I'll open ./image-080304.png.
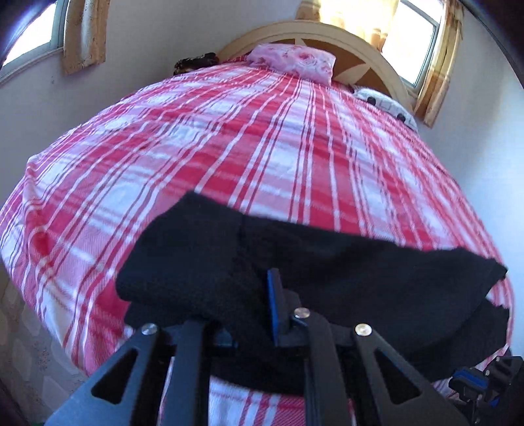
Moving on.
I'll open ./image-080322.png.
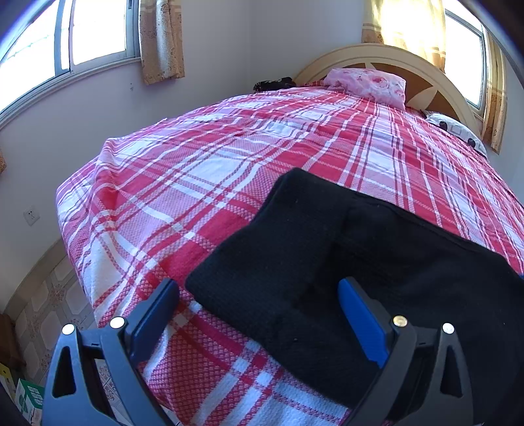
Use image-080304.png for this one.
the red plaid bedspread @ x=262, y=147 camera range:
0.309m
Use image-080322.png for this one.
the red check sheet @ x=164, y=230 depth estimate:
0.147m
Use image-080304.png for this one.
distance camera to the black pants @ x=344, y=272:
0.176m
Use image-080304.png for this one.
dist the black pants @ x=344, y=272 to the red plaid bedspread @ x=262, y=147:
0.228m
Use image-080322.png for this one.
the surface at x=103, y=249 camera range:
0.123m
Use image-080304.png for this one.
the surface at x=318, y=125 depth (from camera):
0.423m
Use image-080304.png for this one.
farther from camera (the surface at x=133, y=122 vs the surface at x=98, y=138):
the surface at x=133, y=122
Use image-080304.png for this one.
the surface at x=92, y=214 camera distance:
0.170m
